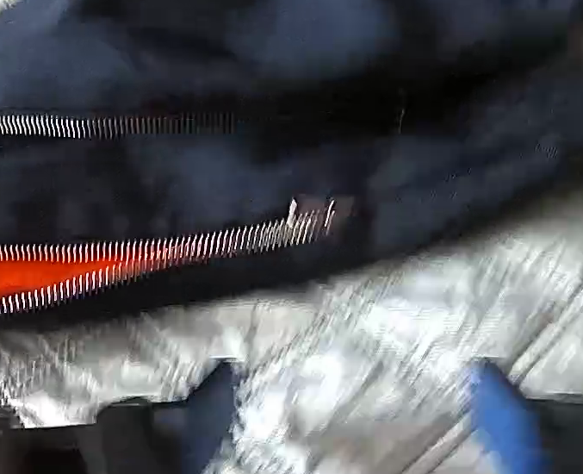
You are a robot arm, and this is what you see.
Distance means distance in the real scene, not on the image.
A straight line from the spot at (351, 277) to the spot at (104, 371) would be 8 cm long.
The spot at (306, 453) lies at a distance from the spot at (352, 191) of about 8 cm.
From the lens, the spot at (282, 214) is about 19 cm away.
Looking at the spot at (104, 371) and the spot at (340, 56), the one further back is the spot at (340, 56).
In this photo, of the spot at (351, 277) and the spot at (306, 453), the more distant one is the spot at (351, 277).
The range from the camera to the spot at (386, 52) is 22 cm.
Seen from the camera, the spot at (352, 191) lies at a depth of 19 cm.
